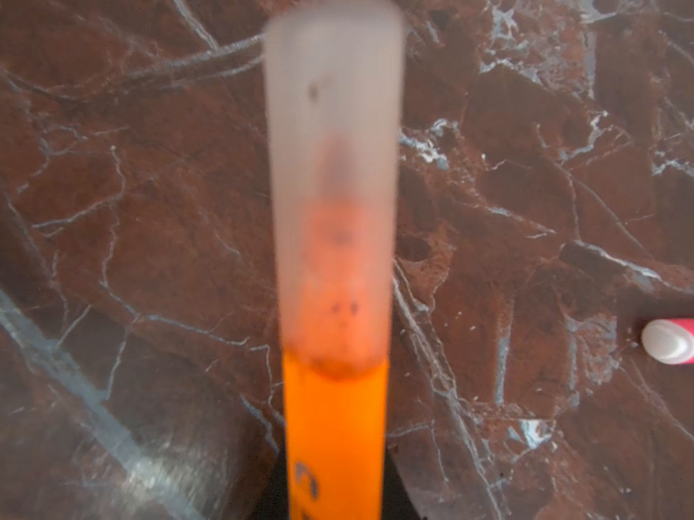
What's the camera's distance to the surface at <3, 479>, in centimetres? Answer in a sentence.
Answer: In this image, the depth of the surface at <3, 479> is roughly 8.2 cm.
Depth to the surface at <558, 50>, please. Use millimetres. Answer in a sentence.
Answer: Relative to the camera, the surface at <558, 50> sits at a depth of 134 mm.
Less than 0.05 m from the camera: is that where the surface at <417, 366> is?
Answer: No.
